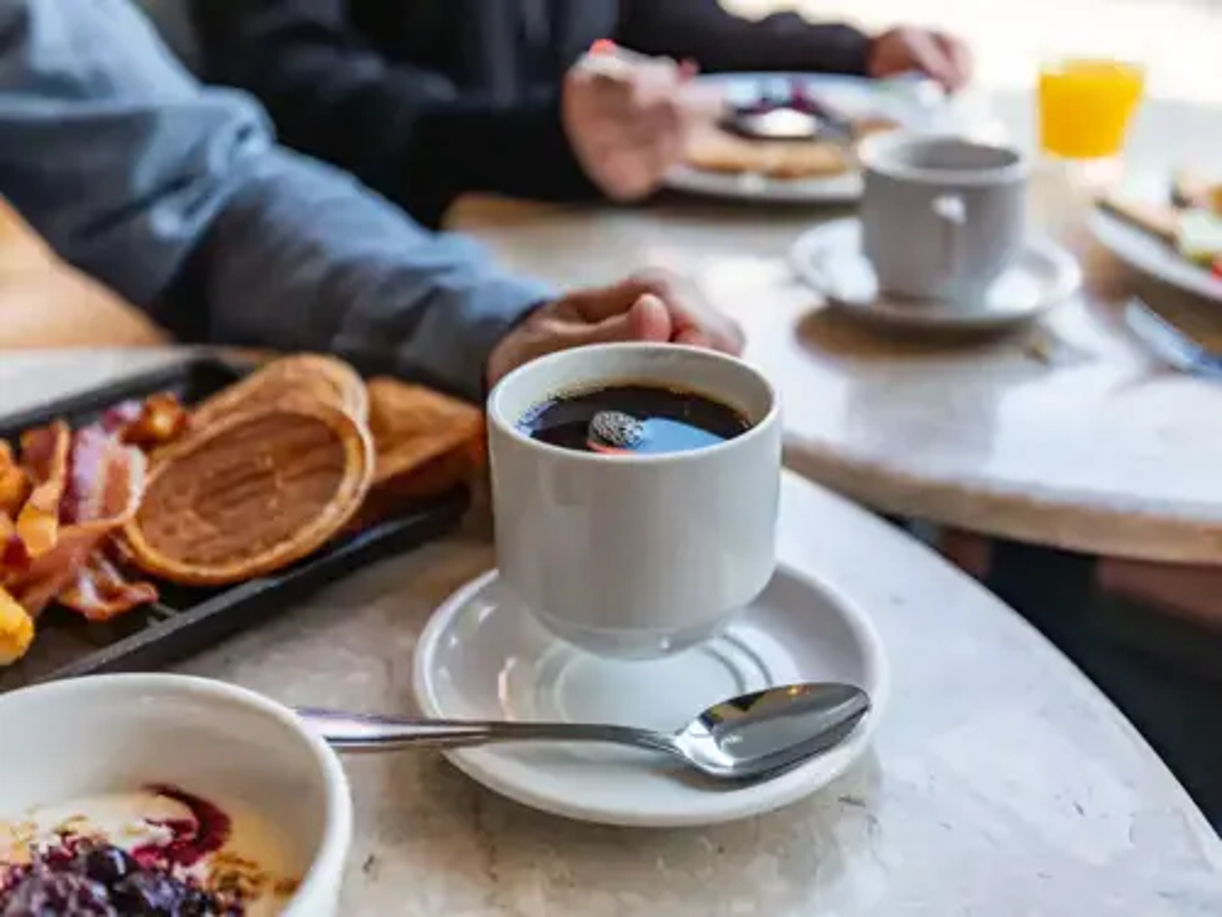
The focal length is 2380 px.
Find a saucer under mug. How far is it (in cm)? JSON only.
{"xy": [639, 695], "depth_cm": 76.0}
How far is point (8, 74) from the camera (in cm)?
106.4
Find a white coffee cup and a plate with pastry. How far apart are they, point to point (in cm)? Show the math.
White coffee cup: at (634, 507), depth ≈ 71.8 cm
Plate with pastry: at (795, 135), depth ≈ 128.4 cm
Gap in the image plane ≈ 21.1 cm
Depth gap = 128.4 - 71.8 = 56.6 cm
Straight-line distance = sqrt(gap in the image plane^2 + depth gap^2) = sqrt(21.1^2 + 56.6^2) = 60.4 cm
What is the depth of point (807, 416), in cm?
95.2
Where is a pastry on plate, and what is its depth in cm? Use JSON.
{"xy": [250, 495], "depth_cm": 83.6}
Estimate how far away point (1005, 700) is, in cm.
77.1
